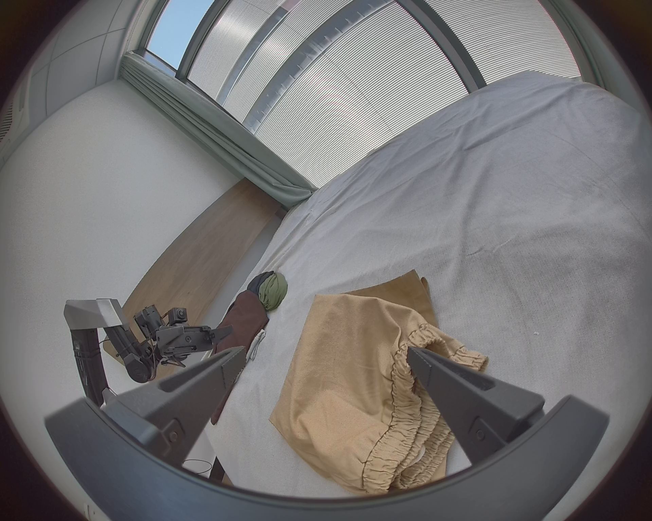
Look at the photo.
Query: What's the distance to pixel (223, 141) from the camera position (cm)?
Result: Maybe 102 centimeters.
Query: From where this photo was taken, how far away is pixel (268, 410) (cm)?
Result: I'd say 25 centimeters.
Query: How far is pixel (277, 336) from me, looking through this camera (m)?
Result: Maybe 0.40 meters.
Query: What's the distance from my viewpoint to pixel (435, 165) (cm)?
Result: I'd estimate 36 centimeters.
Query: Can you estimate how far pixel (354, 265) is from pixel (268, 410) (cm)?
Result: I'd say 33 centimeters.
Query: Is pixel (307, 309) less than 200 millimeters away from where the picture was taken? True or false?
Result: False.
